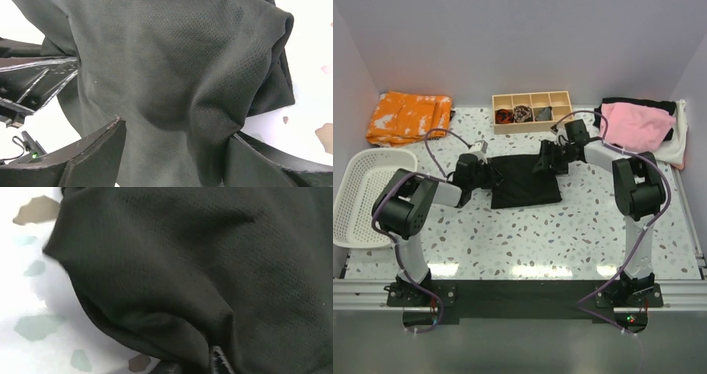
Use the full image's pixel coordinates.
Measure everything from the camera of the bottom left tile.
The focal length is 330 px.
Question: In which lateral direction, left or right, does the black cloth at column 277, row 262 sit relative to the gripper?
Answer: right

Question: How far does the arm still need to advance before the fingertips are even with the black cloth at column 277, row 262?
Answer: 0.043 meters

